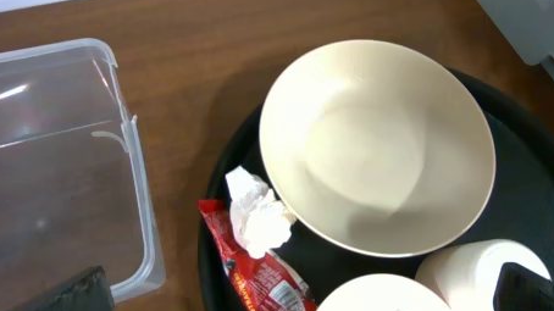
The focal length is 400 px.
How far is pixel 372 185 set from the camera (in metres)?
0.362

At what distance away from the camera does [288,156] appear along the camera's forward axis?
348 mm

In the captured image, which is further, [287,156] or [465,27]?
[465,27]

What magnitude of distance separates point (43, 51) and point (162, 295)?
0.204 metres

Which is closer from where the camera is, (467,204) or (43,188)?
(467,204)

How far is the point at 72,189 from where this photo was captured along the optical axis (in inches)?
13.85

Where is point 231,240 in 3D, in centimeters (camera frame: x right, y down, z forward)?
(-3.5, 6.6, 31.1)

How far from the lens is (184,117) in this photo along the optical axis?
389 millimetres

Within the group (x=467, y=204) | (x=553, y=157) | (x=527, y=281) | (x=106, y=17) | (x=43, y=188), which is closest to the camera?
(x=527, y=281)

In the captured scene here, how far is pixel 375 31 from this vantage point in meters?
0.449

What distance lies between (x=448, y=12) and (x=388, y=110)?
0.179 m

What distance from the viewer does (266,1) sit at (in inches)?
18.05

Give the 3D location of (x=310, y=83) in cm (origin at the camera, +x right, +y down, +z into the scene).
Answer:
(3.2, -6.8, 37.1)

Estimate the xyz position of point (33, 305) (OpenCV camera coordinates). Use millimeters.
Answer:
(-45, 28, 76)

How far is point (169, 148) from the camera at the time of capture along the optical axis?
375 millimetres

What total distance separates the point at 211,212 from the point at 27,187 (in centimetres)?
16.4

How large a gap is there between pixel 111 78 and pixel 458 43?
0.375 metres

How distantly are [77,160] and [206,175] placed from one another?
11.4cm

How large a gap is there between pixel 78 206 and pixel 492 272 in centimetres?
32.4

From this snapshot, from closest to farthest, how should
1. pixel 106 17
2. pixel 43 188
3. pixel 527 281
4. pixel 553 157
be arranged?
pixel 527 281 < pixel 43 188 < pixel 553 157 < pixel 106 17

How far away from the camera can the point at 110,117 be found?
37.9 centimetres

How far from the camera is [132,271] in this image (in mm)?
326
